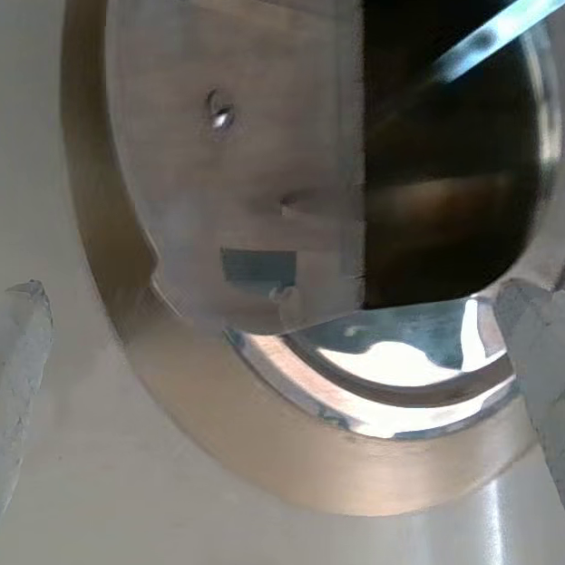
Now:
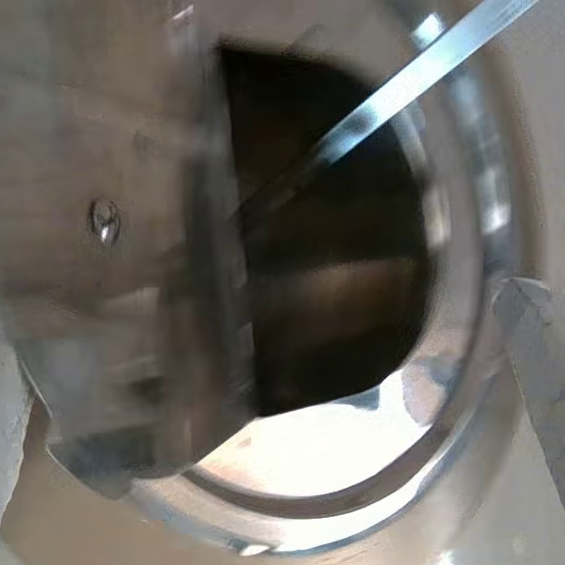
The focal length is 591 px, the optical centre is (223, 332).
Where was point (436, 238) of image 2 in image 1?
[545, 155]
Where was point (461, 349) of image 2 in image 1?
[559, 267]
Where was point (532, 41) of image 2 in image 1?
out of view
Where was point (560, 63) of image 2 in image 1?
out of view
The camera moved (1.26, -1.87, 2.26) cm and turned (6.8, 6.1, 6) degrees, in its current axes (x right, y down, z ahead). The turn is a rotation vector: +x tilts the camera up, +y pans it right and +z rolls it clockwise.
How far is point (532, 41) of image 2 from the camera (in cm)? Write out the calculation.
In image 1: out of view, so can't triangulate
Estimated depth ≈ 31.3 cm
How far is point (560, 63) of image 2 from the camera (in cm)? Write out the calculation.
In image 1: out of view, so can't triangulate
Estimated depth ≈ 32.7 cm
